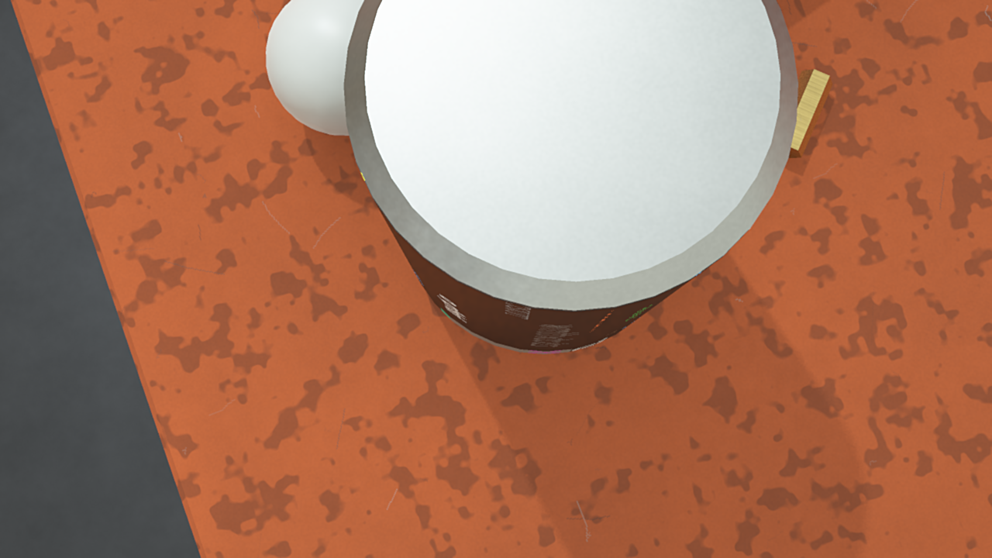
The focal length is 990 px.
Work out how far the can at [567, 150] is from the camera's viewpoint. [cm]
~15.5 cm.
how far the point at [214, 549] from the can at [567, 150]
[cm]
~15.7 cm.
How far away from the viewer does the point at [789, 98] sit in cm?
~15.8 cm.
Which of the point at [909, 106] and the point at [376, 63] is at the greater distance from the camera?
The point at [909, 106].
I need the actual distance from the point at [283, 382] to the point at [376, 63], not the on-screen one. [cm]
~12.5 cm.
